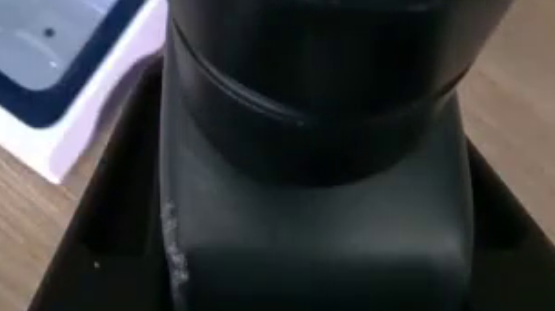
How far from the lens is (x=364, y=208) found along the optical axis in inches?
2.95

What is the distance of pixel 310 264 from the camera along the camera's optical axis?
0.243ft

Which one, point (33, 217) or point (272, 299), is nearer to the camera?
point (272, 299)

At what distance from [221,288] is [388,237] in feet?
0.07

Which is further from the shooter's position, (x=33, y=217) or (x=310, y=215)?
(x=33, y=217)

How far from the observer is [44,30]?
0.24 meters

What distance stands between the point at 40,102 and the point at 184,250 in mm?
191

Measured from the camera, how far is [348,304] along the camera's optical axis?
7.6 centimetres

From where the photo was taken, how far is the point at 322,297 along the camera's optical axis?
76 mm

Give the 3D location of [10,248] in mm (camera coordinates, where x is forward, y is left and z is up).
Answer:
(286, 132, -46)

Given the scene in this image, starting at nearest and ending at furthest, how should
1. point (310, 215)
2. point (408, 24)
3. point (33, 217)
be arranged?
point (408, 24)
point (310, 215)
point (33, 217)

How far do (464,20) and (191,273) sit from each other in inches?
1.71

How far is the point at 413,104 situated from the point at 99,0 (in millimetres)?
214

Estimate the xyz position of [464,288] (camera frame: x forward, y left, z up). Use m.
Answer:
(0.079, -0.023, -0.016)

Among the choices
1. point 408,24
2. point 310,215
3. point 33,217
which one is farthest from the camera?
point 33,217

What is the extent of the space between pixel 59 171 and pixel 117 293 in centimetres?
20.9

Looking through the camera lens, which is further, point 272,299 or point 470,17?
point 272,299

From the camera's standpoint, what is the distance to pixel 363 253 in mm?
74

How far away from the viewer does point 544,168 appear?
1.097 ft

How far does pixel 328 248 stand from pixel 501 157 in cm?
28.1

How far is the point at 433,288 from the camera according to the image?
0.250 ft

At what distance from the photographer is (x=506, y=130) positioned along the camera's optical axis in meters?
0.33

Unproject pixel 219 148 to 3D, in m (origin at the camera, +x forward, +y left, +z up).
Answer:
(0.073, 0.007, 0.001)
